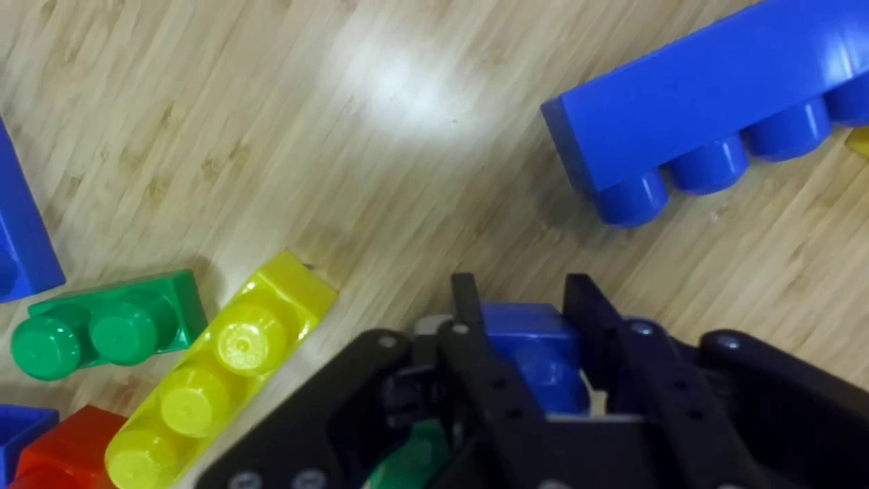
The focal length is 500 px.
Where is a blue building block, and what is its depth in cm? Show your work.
Pixel: (747, 87)
Edge pixels: (694, 33), (746, 153)
Size in the image = √((746 − 694)² + (153 − 33)²) = 131 px
Real size ≈ 4.9 cm
Distance = focal length × real size / size in the image = 500 × 4.9 / 131 = 18.7 cm
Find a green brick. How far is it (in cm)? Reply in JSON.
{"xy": [131, 320], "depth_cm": 18.3}
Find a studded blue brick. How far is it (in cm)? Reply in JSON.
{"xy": [532, 337], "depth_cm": 14.4}
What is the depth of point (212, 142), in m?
0.207
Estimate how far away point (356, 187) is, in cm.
21.1
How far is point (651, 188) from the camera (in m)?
0.182
